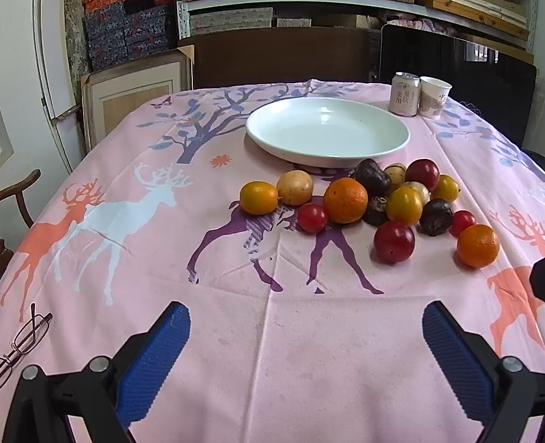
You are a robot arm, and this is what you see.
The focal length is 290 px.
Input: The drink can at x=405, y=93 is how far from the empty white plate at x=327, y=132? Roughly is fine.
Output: Roughly 22cm.
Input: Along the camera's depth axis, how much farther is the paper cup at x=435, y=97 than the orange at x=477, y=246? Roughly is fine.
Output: Roughly 27cm.
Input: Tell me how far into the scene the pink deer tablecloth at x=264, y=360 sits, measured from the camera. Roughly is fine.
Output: Roughly 19cm.
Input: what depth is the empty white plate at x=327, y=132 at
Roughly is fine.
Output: Roughly 45cm.
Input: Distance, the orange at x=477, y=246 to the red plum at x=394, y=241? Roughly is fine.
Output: Roughly 9cm.
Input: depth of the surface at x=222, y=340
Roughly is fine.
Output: Roughly 20cm.
